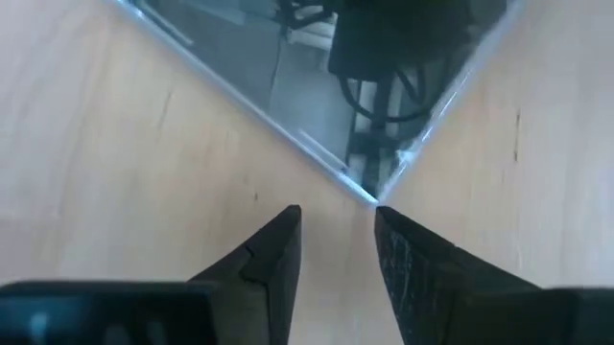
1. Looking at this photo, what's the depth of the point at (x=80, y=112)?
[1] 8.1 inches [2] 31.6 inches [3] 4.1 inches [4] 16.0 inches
3
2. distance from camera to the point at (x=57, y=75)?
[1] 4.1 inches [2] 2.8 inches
1
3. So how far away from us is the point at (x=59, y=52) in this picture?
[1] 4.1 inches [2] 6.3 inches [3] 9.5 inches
1
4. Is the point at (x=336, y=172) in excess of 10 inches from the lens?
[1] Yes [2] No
2
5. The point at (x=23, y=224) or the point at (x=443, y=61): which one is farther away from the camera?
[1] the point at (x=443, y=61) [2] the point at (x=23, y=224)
1
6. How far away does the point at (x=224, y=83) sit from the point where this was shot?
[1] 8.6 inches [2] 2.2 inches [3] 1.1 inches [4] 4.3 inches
4
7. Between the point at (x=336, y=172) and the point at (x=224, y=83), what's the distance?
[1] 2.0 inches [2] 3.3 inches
1
